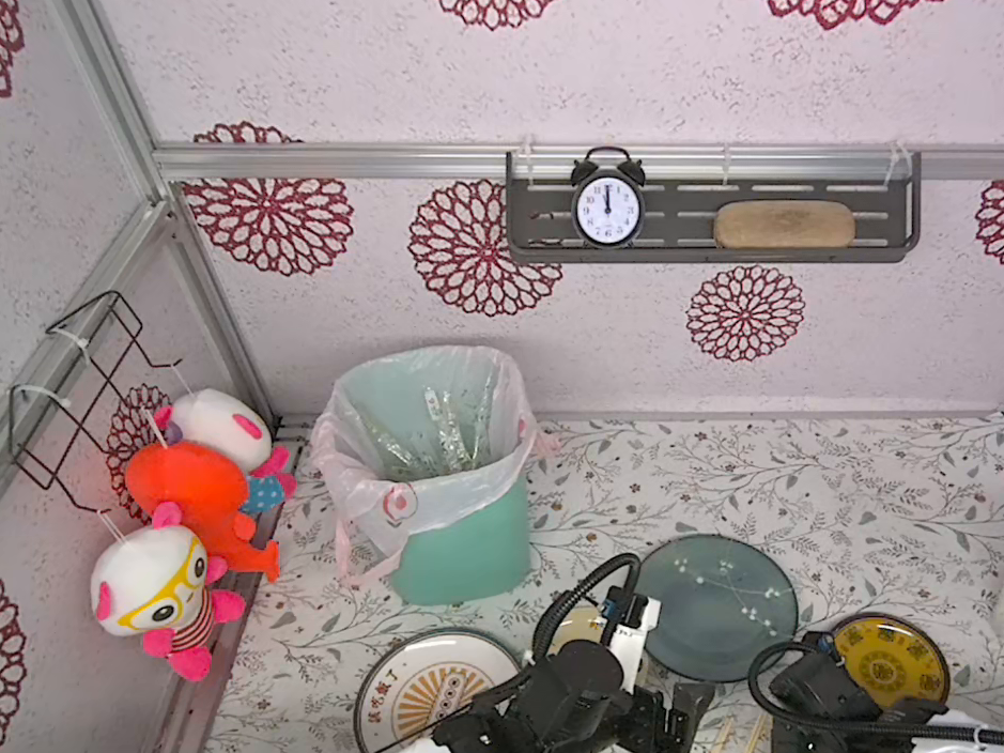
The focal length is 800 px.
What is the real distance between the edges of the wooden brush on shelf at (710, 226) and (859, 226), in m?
0.174
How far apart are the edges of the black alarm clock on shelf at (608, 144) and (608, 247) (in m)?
0.122
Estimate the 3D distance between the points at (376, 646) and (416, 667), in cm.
6.6
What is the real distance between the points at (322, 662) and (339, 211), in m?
0.566
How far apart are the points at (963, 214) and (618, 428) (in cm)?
55.3
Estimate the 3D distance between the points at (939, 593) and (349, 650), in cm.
76.0
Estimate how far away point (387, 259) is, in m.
1.064
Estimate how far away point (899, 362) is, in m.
1.220
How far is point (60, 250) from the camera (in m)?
0.820
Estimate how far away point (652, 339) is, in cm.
117.8
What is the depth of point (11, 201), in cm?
74.9
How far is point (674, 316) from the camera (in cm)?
114.8
